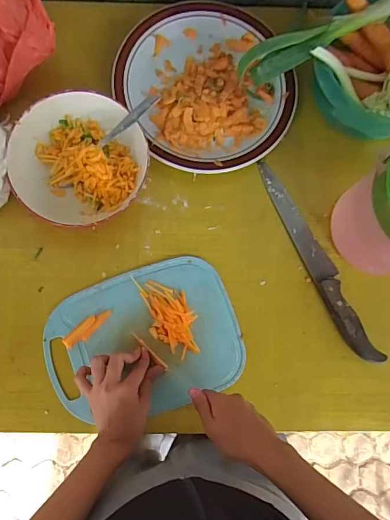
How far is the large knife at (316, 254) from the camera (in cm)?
54.4
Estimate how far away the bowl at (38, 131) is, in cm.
52.9
